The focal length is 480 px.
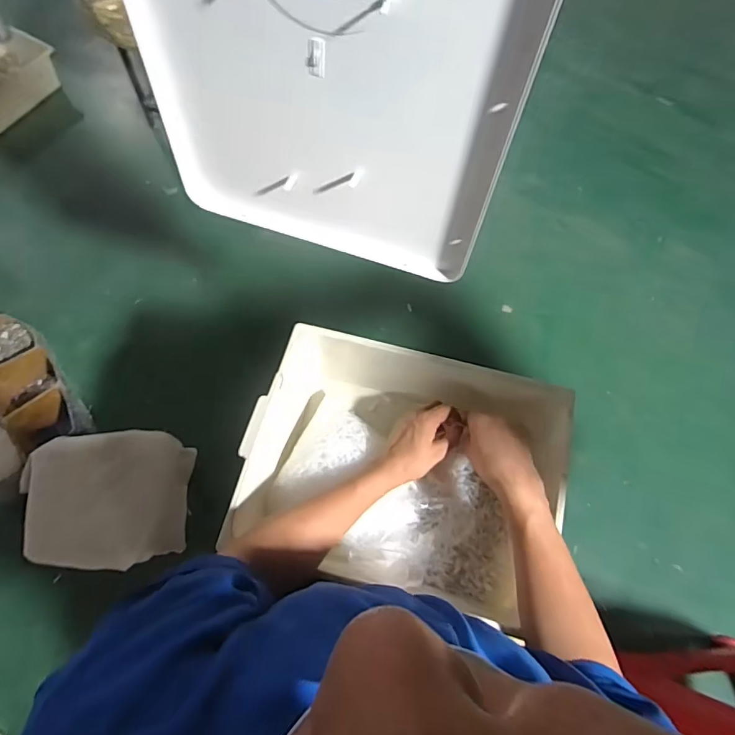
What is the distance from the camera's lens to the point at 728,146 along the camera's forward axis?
157.6 cm

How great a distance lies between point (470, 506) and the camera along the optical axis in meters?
0.617

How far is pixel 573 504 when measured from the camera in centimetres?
114.6

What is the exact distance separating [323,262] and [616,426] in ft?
2.816

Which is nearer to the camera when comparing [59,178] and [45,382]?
[45,382]

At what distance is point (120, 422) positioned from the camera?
1201mm

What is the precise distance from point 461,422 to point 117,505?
679mm

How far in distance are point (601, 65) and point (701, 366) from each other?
3.790 ft

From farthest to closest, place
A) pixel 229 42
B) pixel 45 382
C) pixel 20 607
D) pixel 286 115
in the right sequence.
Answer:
pixel 45 382 > pixel 20 607 > pixel 286 115 > pixel 229 42

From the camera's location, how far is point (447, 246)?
1.855 ft

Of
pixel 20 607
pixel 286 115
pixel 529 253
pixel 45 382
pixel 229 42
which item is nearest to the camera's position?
pixel 229 42

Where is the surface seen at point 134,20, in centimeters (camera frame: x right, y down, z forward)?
(-21.6, -32.2, 44.6)

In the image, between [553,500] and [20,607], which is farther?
[20,607]

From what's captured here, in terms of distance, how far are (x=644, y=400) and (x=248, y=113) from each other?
109.3 cm

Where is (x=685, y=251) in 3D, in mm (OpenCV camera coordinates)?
(913, -332, 1380)

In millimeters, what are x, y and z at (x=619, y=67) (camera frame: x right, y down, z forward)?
(876, -1043, 1670)

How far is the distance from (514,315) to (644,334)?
0.342m

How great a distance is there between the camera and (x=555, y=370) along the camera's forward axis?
4.053 ft

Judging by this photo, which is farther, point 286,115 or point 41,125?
point 41,125

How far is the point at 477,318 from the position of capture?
134.3 cm

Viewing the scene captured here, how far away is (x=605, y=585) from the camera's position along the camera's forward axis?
1.066m

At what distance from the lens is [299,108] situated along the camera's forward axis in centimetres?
55.3

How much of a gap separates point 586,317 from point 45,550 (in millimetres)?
1271
